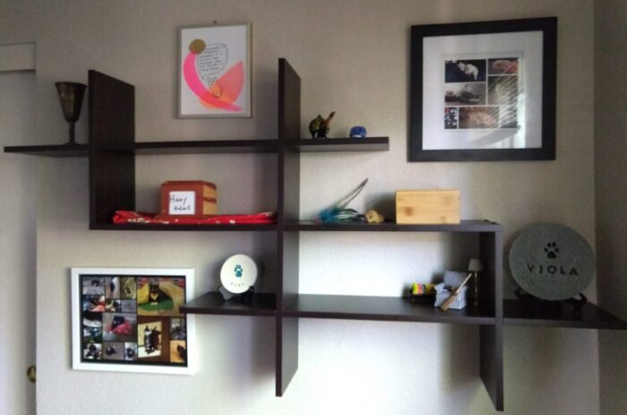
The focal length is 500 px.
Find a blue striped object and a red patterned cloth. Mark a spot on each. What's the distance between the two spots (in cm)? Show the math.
Blue striped object: at (449, 289), depth ≈ 136.8 cm
Red patterned cloth: at (193, 221), depth ≈ 139.6 cm
Offset in the image plane ≈ 72.3 cm
Depth offset = 139.6 − 136.8 = 2.8 cm
Total distance = √(offset in the image plane² + depth offset²) = √(72.3² + 2.8²) = 72.4 cm
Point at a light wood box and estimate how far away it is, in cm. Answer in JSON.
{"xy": [427, 207], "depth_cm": 130.3}
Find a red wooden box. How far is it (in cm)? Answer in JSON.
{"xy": [188, 199], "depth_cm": 143.6}
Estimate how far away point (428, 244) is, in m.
1.462
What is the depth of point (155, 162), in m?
1.587
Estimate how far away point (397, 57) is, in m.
1.482
